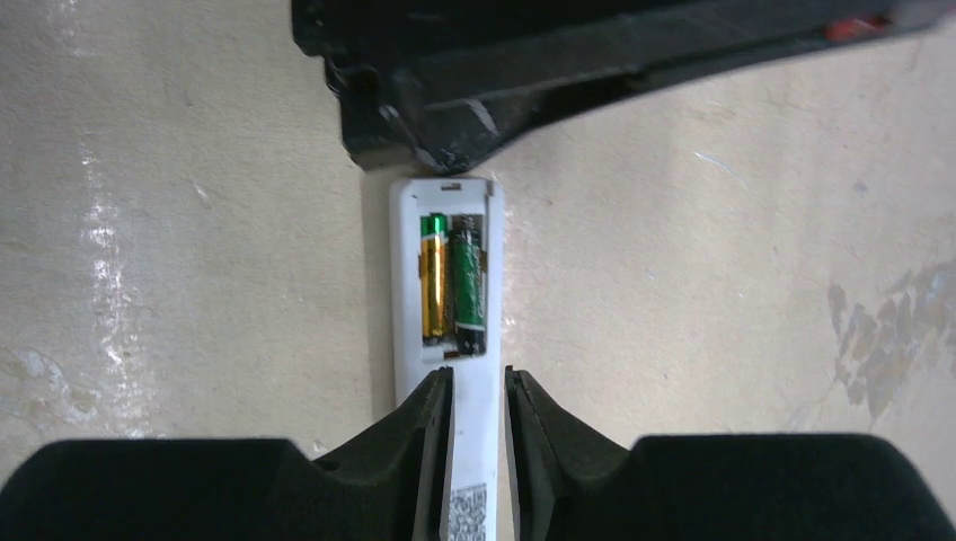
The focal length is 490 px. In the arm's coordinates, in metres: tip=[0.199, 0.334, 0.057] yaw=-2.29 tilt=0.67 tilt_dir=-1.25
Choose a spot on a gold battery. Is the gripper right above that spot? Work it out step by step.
Gold battery: at (433, 264)
Where the gripper would land: (457, 339)
Gap right in the image ≈ -0.008 m
Gap up in the image ≈ 0.026 m
Image right, in the arm's axes = (cos(yaw), sin(yaw)) = (cos(-2.29), sin(-2.29)) = (-0.659, -0.752)
Image up, in the arm's axes = (-sin(yaw), cos(yaw)) = (0.752, -0.659)
Move = gap right · image right + gap up · image up = -0.008 · (-0.659, -0.752) + 0.026 · (0.752, -0.659) = (0.025, -0.011) m
Target = tip + move = (0.199, 0.334) + (0.025, -0.011) = (0.224, 0.323) m
Distance to move = √(0.025² + (-0.011)²) = 0.027 m
Lined up (within 0.02 m)? 0.027 ≥ 0.02, so no
